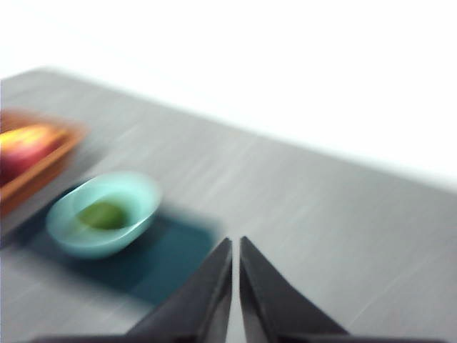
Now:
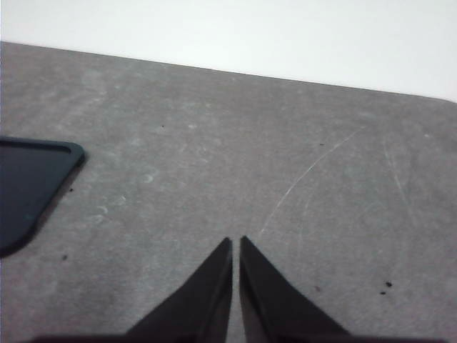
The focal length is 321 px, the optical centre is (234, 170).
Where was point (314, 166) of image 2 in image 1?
[399, 278]
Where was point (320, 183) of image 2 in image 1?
[400, 298]
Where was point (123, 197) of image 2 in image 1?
hidden
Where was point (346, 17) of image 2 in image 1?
out of view
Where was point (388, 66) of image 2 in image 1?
out of view
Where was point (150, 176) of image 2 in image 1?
hidden
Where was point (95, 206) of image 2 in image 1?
hidden
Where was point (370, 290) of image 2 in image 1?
out of view
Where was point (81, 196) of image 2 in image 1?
hidden
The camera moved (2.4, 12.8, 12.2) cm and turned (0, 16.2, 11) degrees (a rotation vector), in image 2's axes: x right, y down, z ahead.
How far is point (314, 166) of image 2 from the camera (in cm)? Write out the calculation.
Match in image 1: (399, 278)
Lens distortion: small
With the camera's turn undone = (399, 278) rotated by (0, -16.2, -11) degrees = (312, 245)
Parallax in y = 245 - 166 = 79 px
Pixels from centre = 245 - 170 = 75 px
Depth = (focal length * move down - pixels from centre * move ahead) / parallax = (321 * 12.8 - 75 * 12.2) / 79 = (4108.8 - 915) / 79 = 3193.8 / 79 = 40.4 cm
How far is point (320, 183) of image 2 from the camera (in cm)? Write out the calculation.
Match in image 1: (400, 298)
Lens distortion: small
With the camera's turn undone = (400, 298) rotated by (0, -16.2, -11) degrees = (316, 262)
Parallax in y = 262 - 183 = 79 px
Pixels from centre = 262 - 170 = 92 px
Depth = (focal length * move down - pixels from centre * move ahead) / parallax = (321 * 12.8 - 92 * 12.2) / 79 = (4108.8 - 1122.4) / 79 = 2986.4 / 79 = 37.8 cm
